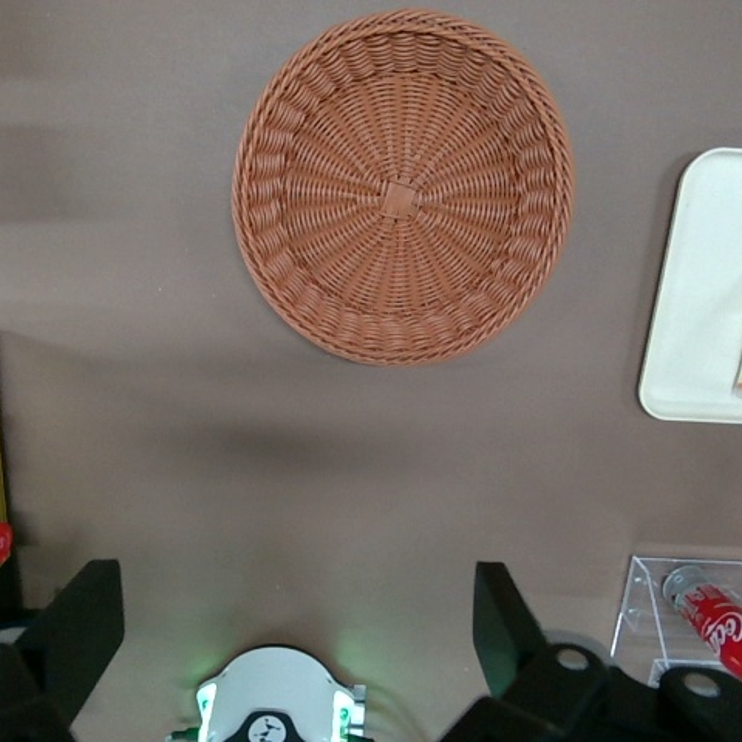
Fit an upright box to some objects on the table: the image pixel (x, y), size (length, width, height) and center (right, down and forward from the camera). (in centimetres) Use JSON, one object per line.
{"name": "round wicker basket", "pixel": [402, 183], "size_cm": [28.4, 28.2, 5.7], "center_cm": [2.5, -15.3, 54.5]}

